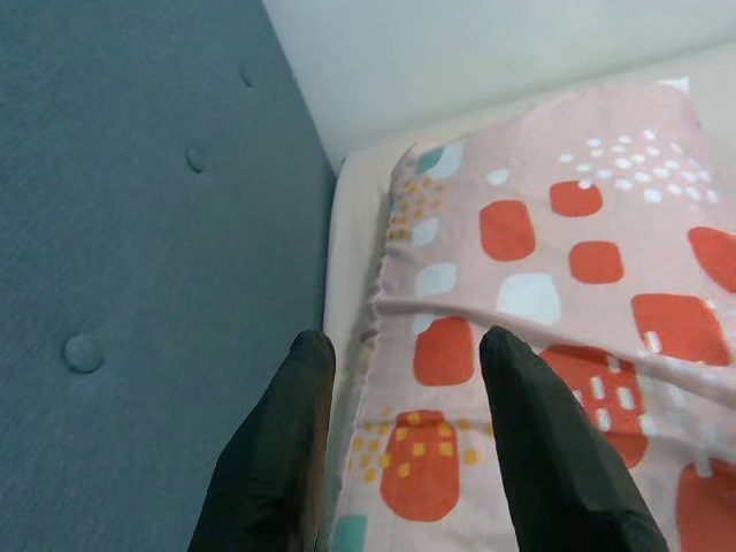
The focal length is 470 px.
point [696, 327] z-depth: 29 cm.
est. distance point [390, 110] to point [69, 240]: 66 cm.
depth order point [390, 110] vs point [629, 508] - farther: Point [390, 110].
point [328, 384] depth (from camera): 9 cm.
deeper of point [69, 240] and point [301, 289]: Point [301, 289].
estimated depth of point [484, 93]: 81 cm.
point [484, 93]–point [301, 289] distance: 49 cm.
